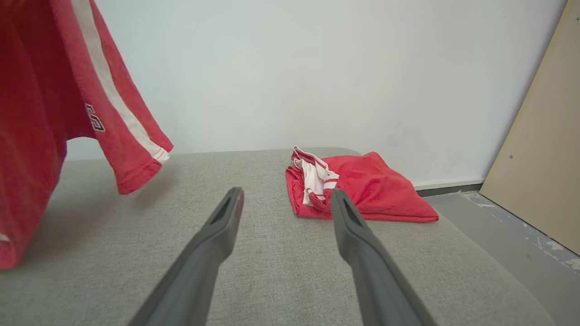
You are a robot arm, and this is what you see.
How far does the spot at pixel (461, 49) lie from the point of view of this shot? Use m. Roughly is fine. Approximately 0.67 m
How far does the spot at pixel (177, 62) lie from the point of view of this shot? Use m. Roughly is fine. Approximately 0.53 m
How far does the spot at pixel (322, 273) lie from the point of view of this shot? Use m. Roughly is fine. Approximately 0.22 m
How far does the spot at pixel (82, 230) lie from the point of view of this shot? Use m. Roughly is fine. Approximately 0.23 m
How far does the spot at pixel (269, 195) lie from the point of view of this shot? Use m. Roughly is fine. Approximately 0.31 m
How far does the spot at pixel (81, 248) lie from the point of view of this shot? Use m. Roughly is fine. Approximately 0.21 m
